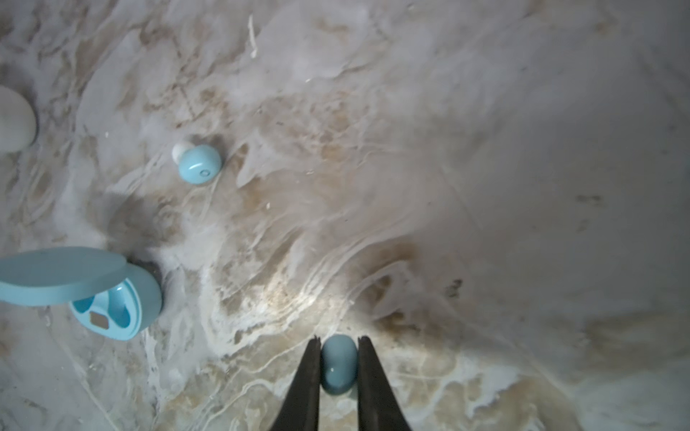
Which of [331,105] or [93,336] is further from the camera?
[93,336]

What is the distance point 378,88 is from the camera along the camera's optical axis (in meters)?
0.105

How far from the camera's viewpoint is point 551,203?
9.4 centimetres

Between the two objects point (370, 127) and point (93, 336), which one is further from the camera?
point (93, 336)

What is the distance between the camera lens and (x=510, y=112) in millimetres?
94

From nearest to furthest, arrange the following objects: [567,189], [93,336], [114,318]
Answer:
[567,189]
[114,318]
[93,336]

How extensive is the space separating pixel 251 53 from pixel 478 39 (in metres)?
0.101

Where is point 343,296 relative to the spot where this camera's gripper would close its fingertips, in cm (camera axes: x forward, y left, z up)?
(2.5, -0.1, 1.2)

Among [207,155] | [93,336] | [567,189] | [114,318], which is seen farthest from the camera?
[93,336]

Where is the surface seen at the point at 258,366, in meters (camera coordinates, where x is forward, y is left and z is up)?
(0.139, 0.047, -0.082)

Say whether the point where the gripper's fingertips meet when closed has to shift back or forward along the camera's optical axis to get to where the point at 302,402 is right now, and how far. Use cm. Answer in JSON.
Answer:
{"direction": "back", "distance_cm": 3.1}

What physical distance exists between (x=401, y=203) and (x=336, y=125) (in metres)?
0.045

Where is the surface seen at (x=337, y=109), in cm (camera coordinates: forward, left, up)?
(11.1, 0.1, 4.5)

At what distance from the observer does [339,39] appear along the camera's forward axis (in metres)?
0.107

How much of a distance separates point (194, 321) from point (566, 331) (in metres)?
0.188

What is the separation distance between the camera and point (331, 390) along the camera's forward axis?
8.7 centimetres

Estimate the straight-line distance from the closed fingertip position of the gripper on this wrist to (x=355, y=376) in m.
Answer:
0.010

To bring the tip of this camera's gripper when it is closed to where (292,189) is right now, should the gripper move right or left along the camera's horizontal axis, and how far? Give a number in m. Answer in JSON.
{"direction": "left", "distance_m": 0.024}

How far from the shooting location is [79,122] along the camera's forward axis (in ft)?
0.500

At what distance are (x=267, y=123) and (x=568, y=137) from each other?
0.414 feet

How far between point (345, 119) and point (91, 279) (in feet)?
0.450

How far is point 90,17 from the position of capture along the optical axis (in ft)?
0.462

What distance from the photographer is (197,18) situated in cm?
12.3

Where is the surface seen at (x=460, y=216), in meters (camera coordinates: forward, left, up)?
(0.103, -0.052, -0.001)

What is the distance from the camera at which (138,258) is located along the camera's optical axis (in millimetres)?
153

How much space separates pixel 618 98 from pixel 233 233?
171mm

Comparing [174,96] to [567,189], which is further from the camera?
[174,96]
